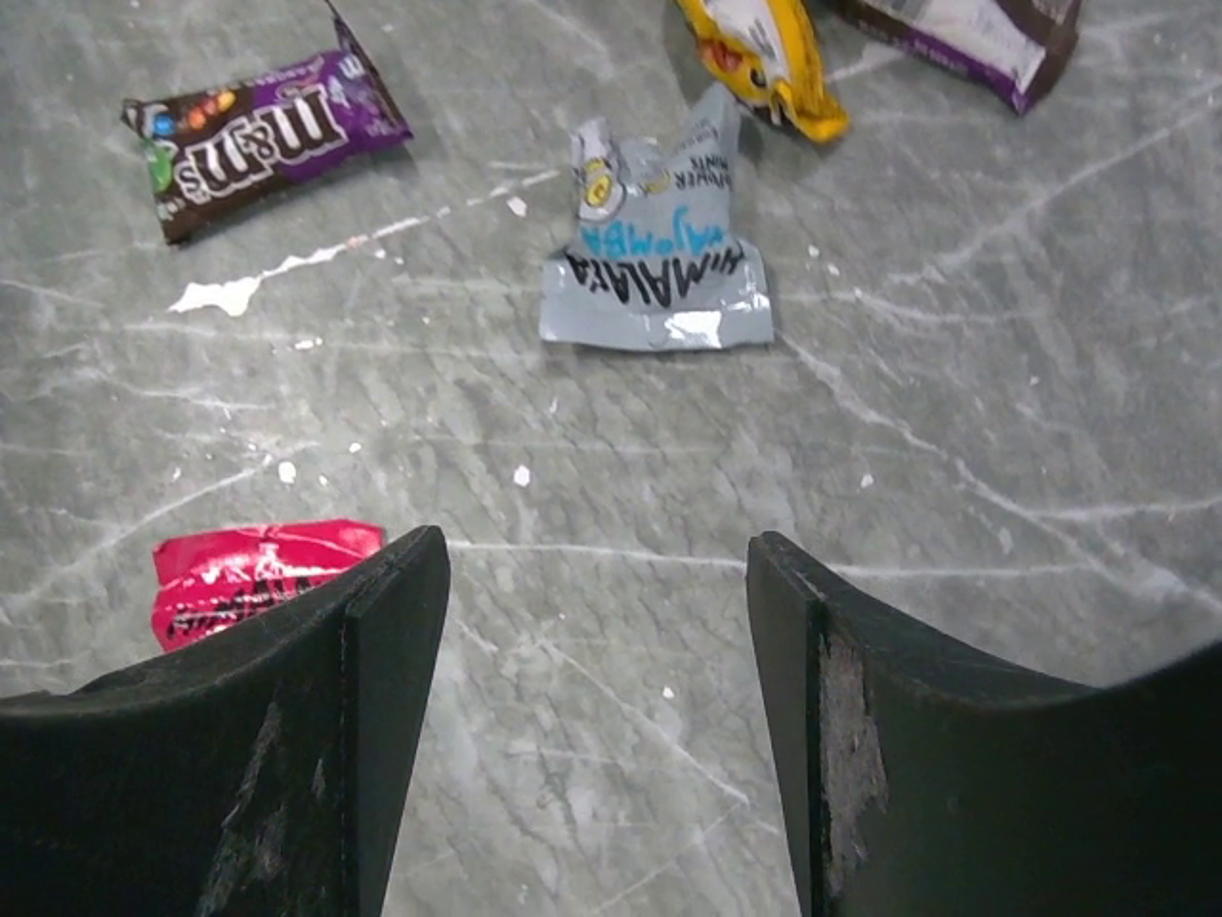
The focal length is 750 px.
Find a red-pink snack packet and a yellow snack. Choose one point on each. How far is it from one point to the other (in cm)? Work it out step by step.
Red-pink snack packet: at (218, 577), depth ≈ 28.7 cm
Yellow snack: at (757, 46), depth ≈ 27.6 cm
Offset in the image plane ≈ 28.5 cm
Depth offset = 28.7 - 27.6 = 1.1 cm
Straight-line distance = √(offset in the image plane² + depth offset²) = √(28.5² + 1.1²) = 28.5 cm
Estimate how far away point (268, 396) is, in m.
0.303
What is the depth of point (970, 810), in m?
0.060
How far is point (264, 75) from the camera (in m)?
0.308
